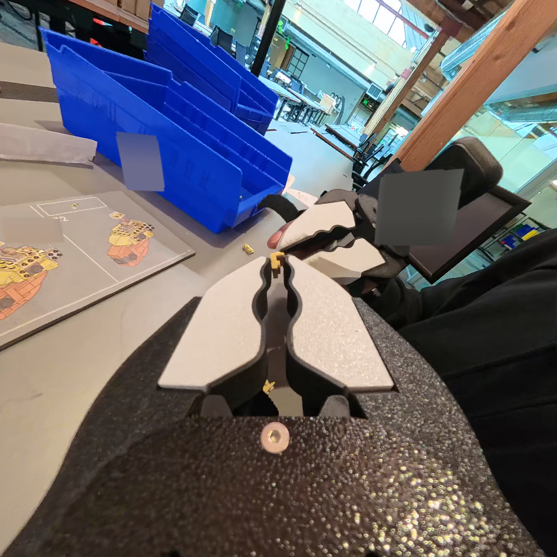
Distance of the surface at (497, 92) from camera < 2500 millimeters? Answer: No
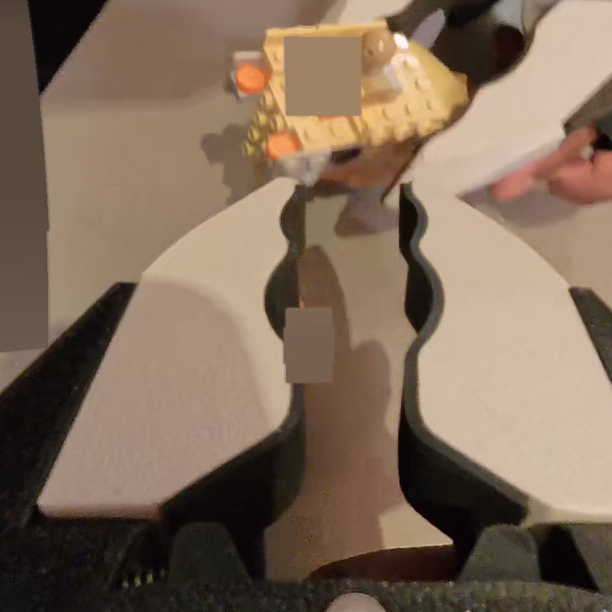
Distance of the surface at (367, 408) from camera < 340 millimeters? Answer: Yes
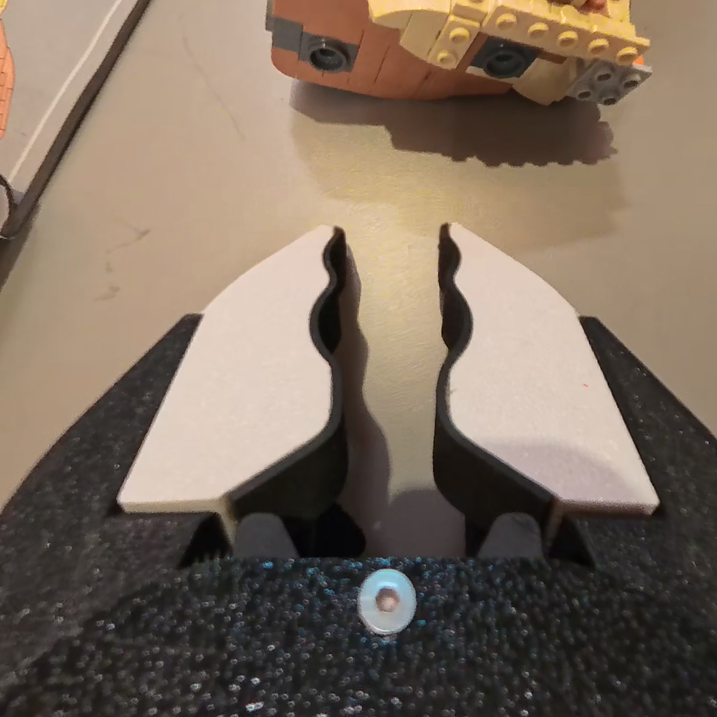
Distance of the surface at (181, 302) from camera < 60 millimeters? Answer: No
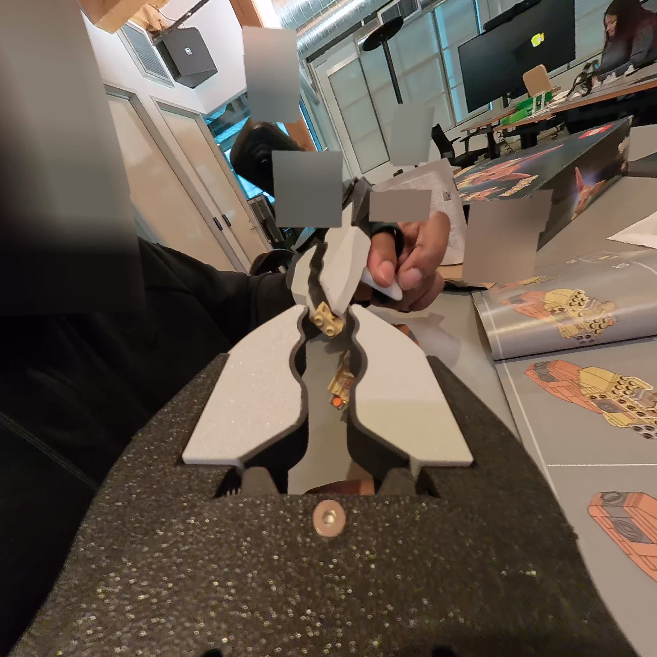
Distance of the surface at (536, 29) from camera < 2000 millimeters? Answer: No
